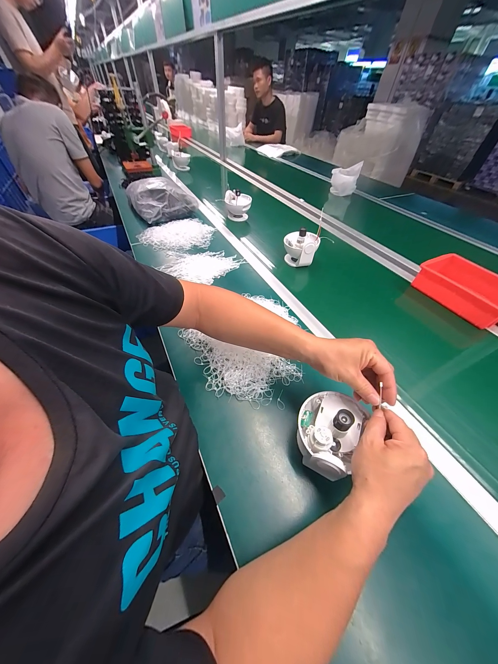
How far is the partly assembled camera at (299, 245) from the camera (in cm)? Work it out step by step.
Edge pixels: (302, 228), (302, 266)
True size: about 13.6 cm
Size in pixels = 266 - 228 = 38 px
Focal length: about 210 px
Distance from the camera = focal length * true size / size in pixels = 210 * 13.6 / 38 = 75.2 cm
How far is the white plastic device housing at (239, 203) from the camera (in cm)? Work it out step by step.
Edge pixels: (238, 189), (238, 222)
True size: about 15.0 cm
Size in pixels = 222 - 189 = 33 px
Distance from the camera = focal length * true size / size in pixels = 210 * 15.0 / 33 = 95.5 cm
